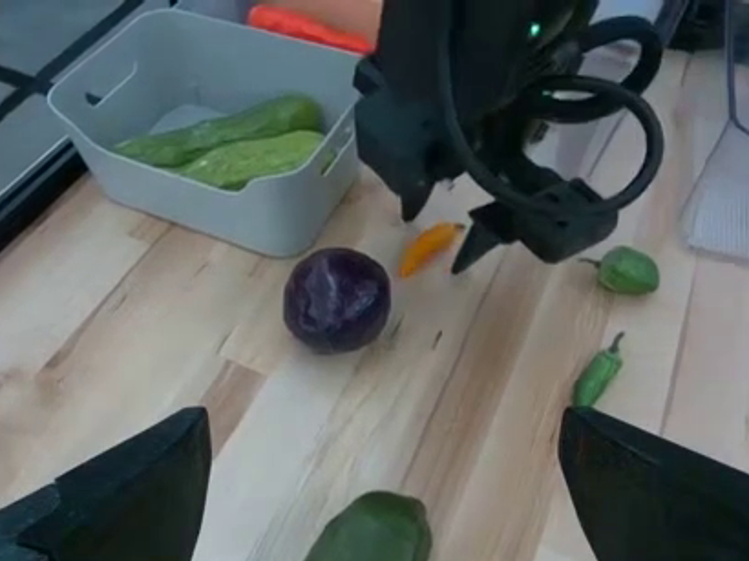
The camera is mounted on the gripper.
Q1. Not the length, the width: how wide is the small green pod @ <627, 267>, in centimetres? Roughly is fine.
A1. 4cm

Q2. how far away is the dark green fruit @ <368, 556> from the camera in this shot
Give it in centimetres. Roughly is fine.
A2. 26cm

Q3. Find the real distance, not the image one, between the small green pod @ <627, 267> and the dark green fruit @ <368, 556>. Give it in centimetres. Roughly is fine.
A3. 25cm

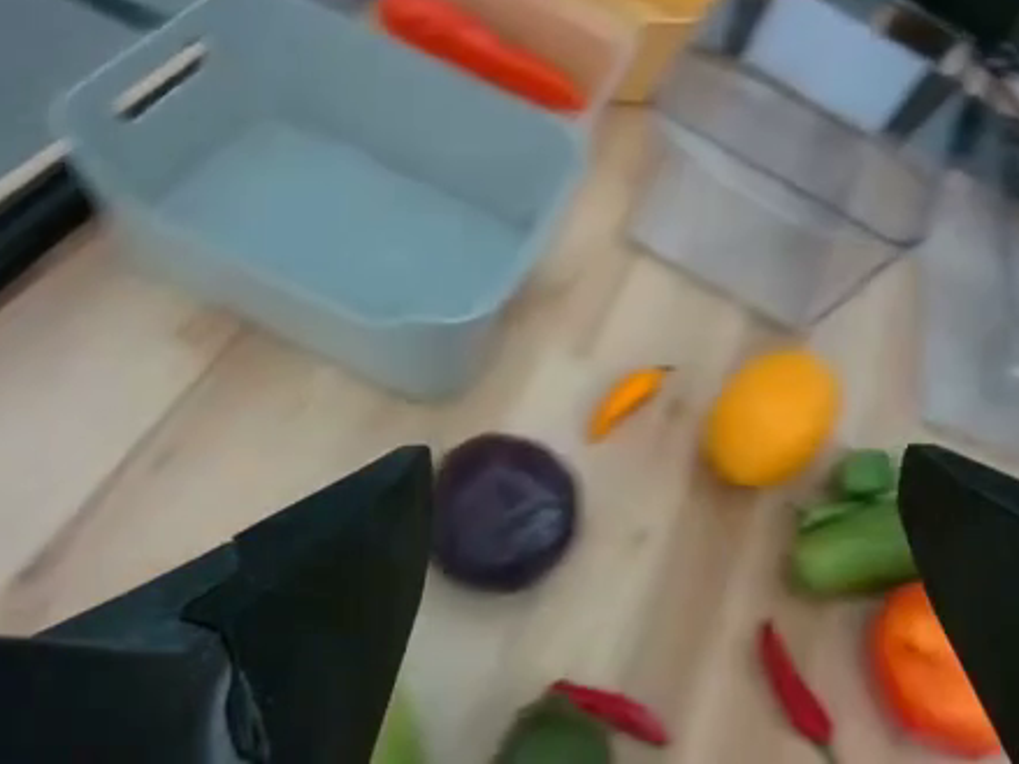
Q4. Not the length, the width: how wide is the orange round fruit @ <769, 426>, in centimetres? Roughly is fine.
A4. 5cm

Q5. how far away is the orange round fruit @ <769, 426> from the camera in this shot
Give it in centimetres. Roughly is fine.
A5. 35cm

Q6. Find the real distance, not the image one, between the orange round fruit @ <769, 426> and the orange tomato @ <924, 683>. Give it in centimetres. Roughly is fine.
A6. 12cm

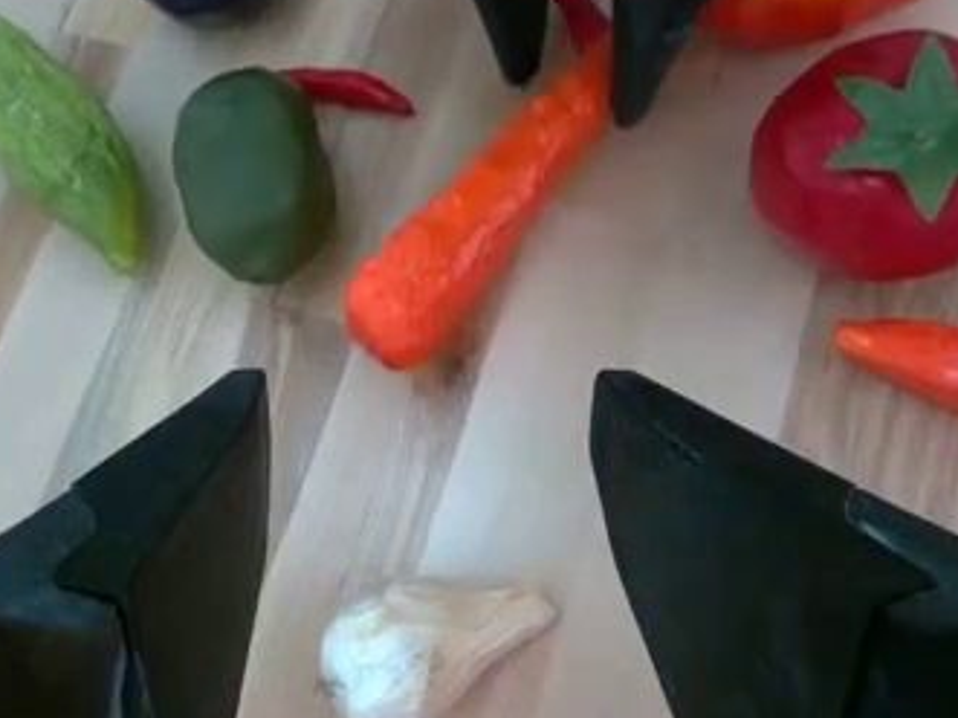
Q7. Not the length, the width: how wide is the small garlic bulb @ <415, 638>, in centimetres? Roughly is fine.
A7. 3cm

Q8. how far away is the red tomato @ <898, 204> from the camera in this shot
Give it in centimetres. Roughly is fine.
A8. 23cm

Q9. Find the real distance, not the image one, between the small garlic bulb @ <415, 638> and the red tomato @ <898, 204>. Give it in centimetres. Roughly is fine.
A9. 16cm

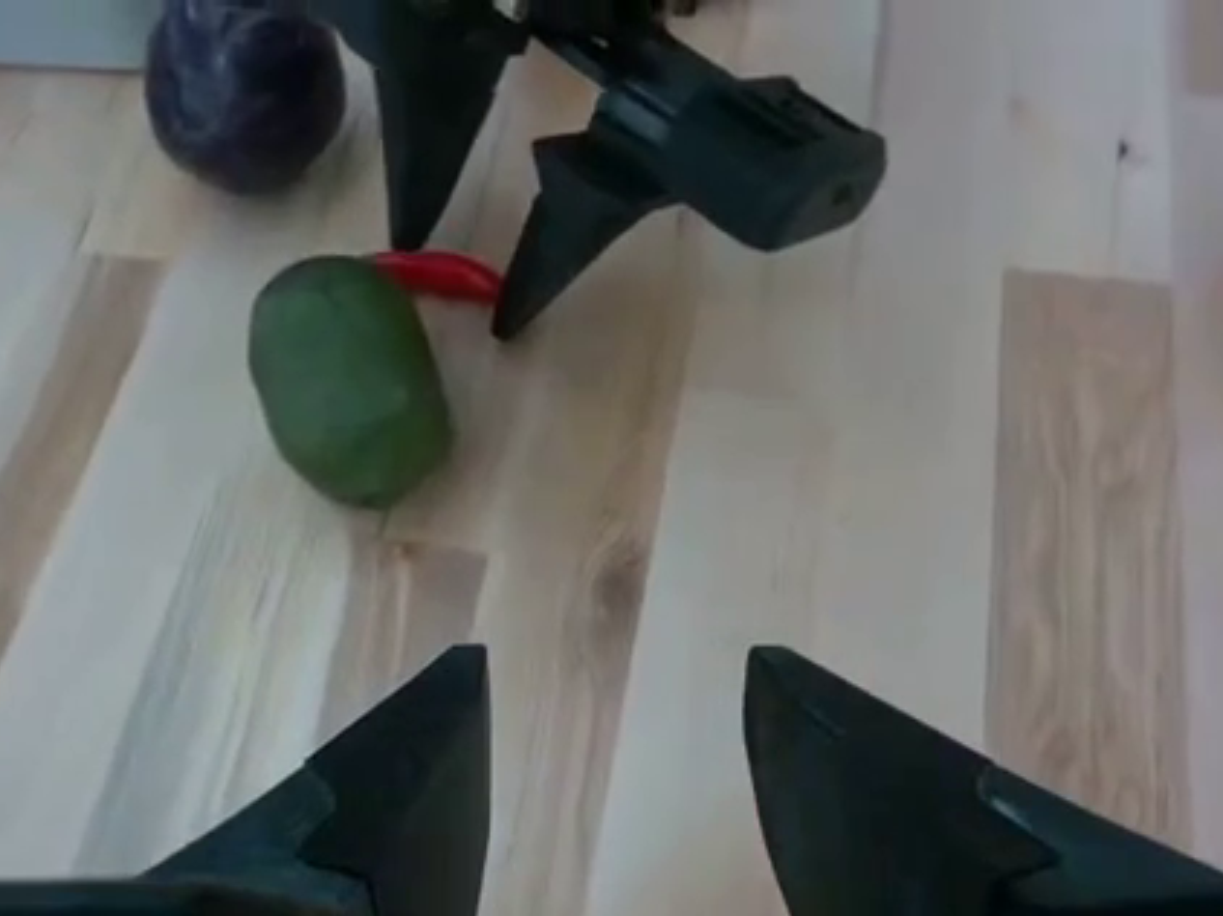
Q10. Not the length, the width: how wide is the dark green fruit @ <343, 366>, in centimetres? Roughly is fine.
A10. 5cm

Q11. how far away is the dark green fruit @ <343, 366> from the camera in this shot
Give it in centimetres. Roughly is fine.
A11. 24cm

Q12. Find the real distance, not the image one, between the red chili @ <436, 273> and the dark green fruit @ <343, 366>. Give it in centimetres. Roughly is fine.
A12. 6cm

